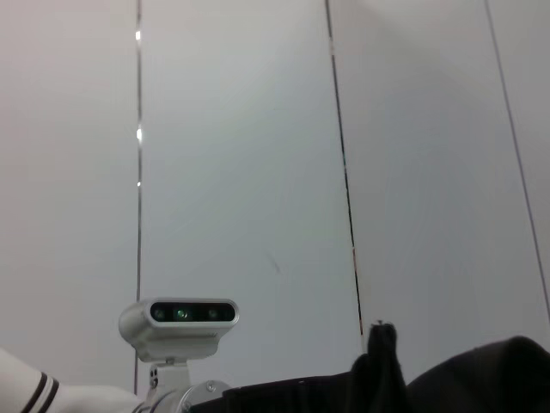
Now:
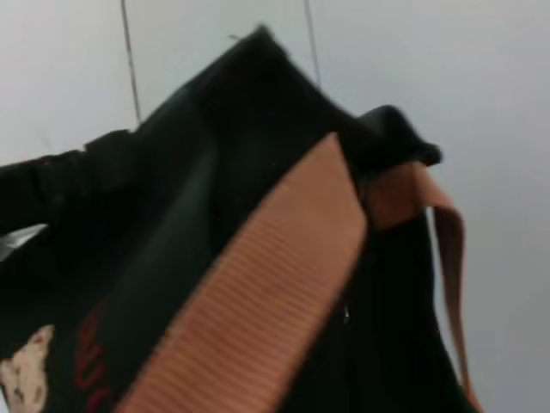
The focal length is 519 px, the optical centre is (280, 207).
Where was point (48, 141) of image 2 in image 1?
[277, 266]
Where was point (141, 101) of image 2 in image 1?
[354, 228]
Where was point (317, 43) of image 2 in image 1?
[529, 187]
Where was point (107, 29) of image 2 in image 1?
[328, 167]
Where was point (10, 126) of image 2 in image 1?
[249, 255]
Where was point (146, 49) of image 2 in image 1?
[360, 183]
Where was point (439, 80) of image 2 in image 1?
out of view
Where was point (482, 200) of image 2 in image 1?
out of view
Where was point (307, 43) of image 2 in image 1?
[517, 186]
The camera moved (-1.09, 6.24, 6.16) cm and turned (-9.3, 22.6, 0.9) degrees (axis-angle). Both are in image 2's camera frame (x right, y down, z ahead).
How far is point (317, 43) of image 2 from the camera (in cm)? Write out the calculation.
Same point in image 1: (529, 187)
Lens distortion: small
With the camera's turn undone = (529, 187) rotated by (9.3, -22.6, -0.9) degrees = (309, 104)
Disparity in y = 104 - 43 = 61 px
Pixels from centre = 104 - 207 = -103 px
Depth = (focal length × move down - pixels from centre × move ahead) / disparity = (519 × 6.24 - (-103) × 6.16) / 61 = (3238.56 - (-634.48)) / 61 = 3873.04 / 61 = 63.5 cm
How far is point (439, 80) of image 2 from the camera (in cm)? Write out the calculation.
Same point in image 1: out of view, so can't triangulate
Depth by eye ≈ 53.6 cm
